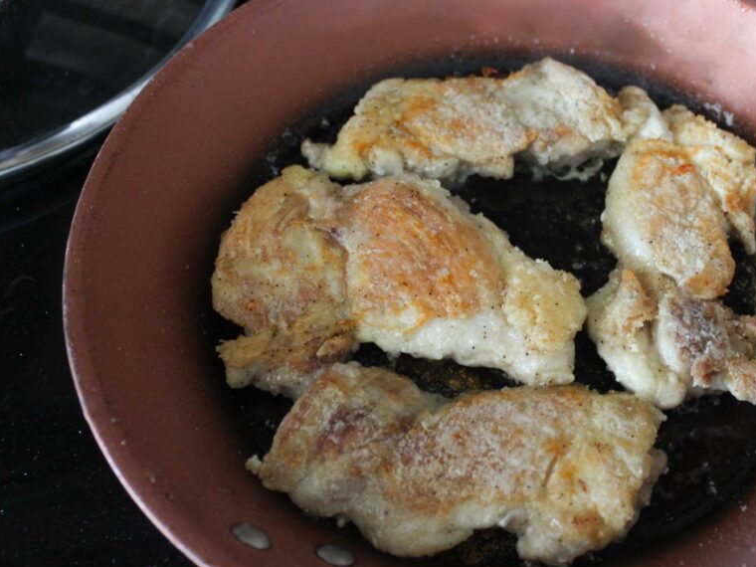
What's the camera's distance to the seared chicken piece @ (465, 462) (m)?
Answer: It's 0.416 m away.
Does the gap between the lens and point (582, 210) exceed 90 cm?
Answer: no
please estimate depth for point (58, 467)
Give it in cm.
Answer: 46.1 cm or so.
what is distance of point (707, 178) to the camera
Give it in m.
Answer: Roughly 0.486 m.
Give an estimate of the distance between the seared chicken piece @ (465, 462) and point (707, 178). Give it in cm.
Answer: approx 14.8 cm
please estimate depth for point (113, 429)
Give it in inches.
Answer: 15.7 in, roughly.
